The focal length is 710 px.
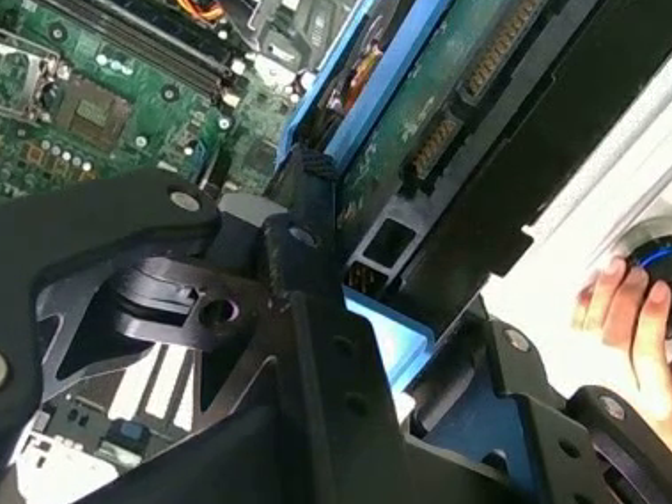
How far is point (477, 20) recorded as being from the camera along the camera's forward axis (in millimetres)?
115

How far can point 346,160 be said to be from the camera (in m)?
0.15

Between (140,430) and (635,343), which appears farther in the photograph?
(635,343)

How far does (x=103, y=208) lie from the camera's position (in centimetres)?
9.6

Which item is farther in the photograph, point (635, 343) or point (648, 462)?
point (635, 343)

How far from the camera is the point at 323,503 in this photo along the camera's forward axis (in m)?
0.07

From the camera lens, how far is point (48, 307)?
0.282ft

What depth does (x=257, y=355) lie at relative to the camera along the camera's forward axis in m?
0.10

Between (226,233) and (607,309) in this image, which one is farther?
(607,309)

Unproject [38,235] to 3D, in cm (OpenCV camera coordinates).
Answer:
(-3.7, -0.2, 8.6)

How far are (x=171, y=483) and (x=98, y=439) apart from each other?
0.37 metres

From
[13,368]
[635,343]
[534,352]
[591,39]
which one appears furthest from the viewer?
[635,343]

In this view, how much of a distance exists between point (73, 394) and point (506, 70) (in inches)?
15.30

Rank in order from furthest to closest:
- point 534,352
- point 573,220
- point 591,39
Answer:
point 573,220
point 534,352
point 591,39

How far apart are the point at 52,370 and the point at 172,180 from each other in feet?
0.12

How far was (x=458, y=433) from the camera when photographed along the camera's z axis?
0.12 meters

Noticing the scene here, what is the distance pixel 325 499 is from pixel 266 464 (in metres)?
0.01

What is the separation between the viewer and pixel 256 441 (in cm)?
7.9

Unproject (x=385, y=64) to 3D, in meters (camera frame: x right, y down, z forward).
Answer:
(0.010, -0.038, 0.144)

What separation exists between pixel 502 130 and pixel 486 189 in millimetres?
10

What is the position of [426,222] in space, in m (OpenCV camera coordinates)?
(0.016, -0.005, 0.123)

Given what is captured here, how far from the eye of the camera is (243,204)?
0.13 metres

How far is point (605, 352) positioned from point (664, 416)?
0.07 metres
